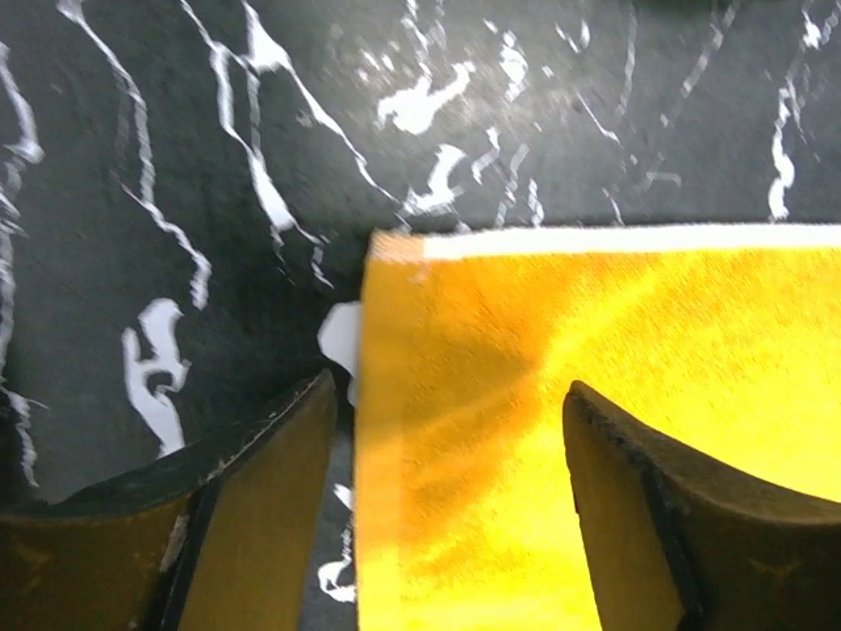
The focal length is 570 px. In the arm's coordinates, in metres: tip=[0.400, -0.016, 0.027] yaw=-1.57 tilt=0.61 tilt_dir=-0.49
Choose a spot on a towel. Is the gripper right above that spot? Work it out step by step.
Towel: at (806, 345)
Where the gripper would land: (436, 378)
Offset right in the image ≈ 0.130 m
Offset up in the image ≈ -0.005 m (measured in the arm's xy plane; from this camera angle, the point appears above the landing spot)
Image right, in the arm's axes = (cos(yaw), sin(yaw)) = (cos(-1.57), sin(-1.57)) = (0.001, -1.000)
Image up, in the arm's axes = (-sin(yaw), cos(yaw)) = (1.000, 0.001)
Move = offset right × image right + offset up × image up = 0.130 × (0.001, -1.000) + (-0.005) × (1.000, 0.001) = (-0.005, -0.130) m
Goal = tip + move = (0.400, -0.016) + (-0.005, -0.130) = (0.395, -0.146) m
Distance to move = √((-0.005)² + (-0.130)²) = 0.130 m
Lined up (within 0.02 m)? 0.130 ≥ 0.02, so no
